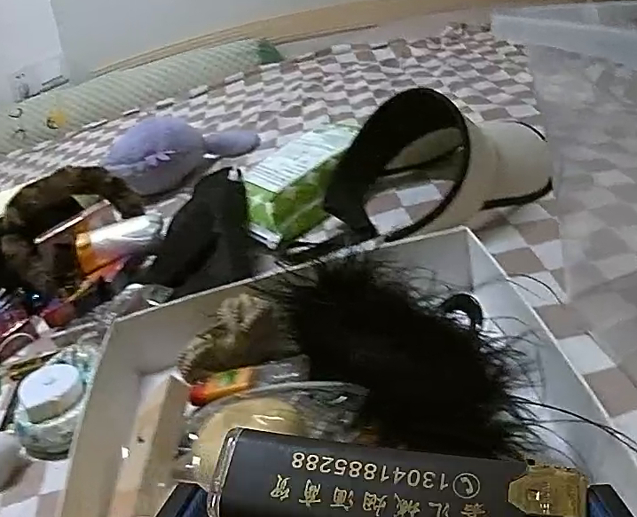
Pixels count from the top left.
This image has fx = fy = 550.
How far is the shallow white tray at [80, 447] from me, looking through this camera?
28.4 cm
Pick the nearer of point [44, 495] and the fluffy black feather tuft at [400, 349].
the fluffy black feather tuft at [400, 349]
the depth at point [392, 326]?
27.2 cm
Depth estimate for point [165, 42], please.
125.6 cm
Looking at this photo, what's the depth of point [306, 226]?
53.3 cm
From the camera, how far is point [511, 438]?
23.6 cm
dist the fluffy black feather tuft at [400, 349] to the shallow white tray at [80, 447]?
19.1 cm
